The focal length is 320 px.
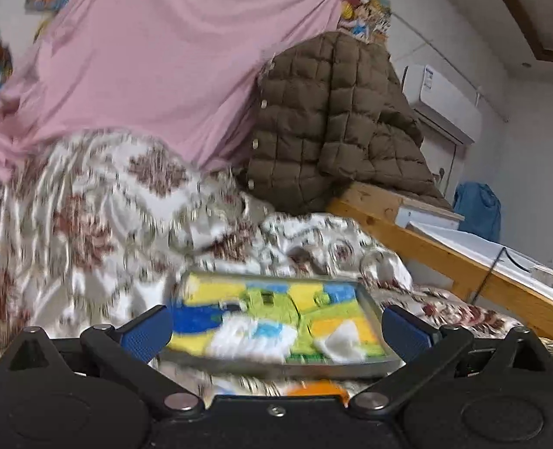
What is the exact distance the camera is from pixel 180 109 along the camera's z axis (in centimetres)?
109.6

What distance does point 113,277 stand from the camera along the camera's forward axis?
1.805 ft

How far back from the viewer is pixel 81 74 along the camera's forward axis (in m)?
0.848

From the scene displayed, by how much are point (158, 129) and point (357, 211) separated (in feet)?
2.391

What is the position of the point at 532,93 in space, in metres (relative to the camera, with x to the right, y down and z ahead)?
(2.447, -1.277, 2.199)

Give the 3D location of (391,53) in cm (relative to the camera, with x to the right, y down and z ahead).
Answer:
(63.9, -95.8, 155.8)

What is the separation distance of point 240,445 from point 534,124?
338.4 centimetres

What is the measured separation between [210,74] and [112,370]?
122.2 centimetres

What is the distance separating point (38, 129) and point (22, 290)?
1.989 ft

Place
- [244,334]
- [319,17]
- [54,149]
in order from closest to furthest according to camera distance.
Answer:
1. [244,334]
2. [54,149]
3. [319,17]

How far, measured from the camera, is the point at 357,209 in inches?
35.42

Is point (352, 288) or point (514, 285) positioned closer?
point (514, 285)

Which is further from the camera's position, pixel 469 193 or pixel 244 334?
pixel 469 193

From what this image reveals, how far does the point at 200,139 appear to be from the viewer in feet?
3.860

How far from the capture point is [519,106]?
2.331m

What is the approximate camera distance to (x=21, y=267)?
1.309 feet

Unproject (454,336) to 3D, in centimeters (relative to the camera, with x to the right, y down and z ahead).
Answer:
(5.4, 3.4, 8.4)

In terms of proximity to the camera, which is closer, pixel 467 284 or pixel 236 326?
pixel 236 326

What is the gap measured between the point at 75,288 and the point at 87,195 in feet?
0.830

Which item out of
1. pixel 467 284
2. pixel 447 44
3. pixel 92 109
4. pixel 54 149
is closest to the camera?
pixel 467 284

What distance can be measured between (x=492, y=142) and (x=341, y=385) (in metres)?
2.872

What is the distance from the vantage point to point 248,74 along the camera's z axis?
1205mm

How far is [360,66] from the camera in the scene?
35.78 inches
